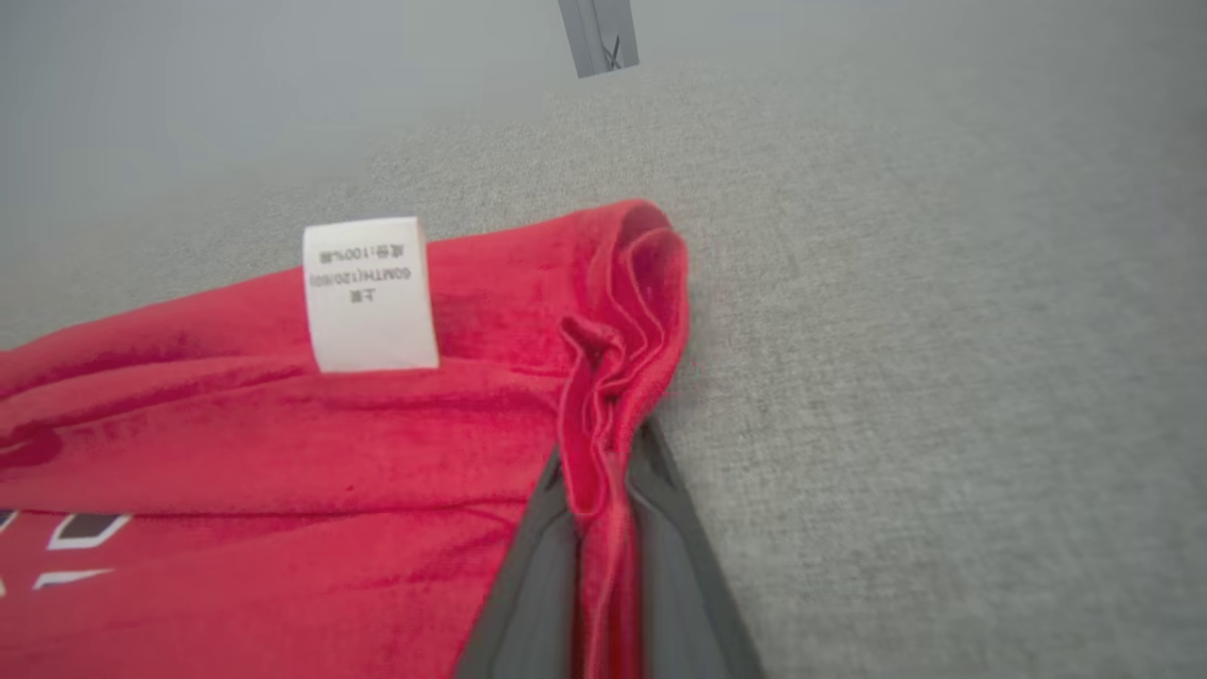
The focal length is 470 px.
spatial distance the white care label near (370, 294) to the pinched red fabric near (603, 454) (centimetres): 6.2
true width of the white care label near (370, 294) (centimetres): 2.7
